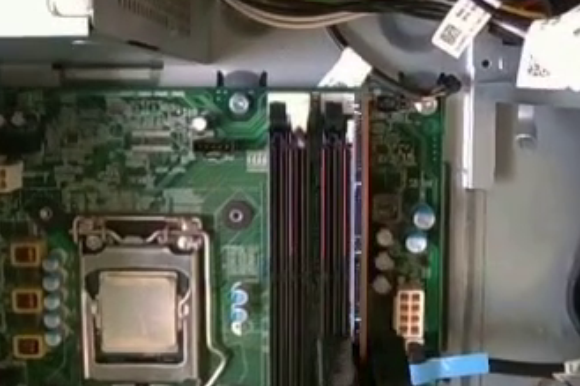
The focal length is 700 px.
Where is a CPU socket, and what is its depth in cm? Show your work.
Position in the image: (147, 263)
Edges: (145, 218), (156, 383)
Span in pixels = √((156 − 145)² + (383 − 218)²) = 165 px
True span ≈ 6.6 cm
Distance = focal length × true span / span in pixels = 700 × 6.6 / 165 = 28.0 cm
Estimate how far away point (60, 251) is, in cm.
27.4
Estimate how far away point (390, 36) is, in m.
0.28
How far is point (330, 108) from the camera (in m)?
0.26
